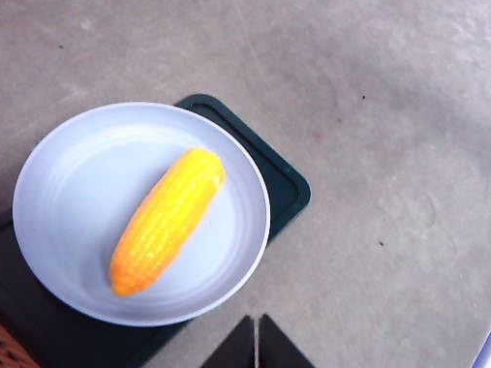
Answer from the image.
Let me check the distance from the plate at (67, 182) to the corn at (167, 219). A rough figure will do.
Answer:
4 inches.
Can you estimate how wide the corn actually is? A rough figure will do.
Answer:
2 inches.
Quick question, how long is the corn? A rough figure will do.
Answer:
6 inches.
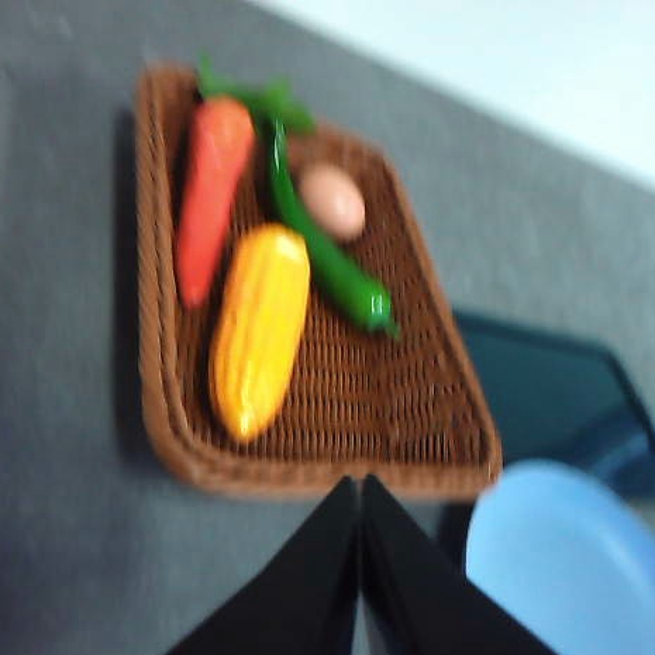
Let me check the distance from the red-orange carrot at (210, 196) to the corn at (259, 333). A rough figure will do.
Answer:
4 inches.
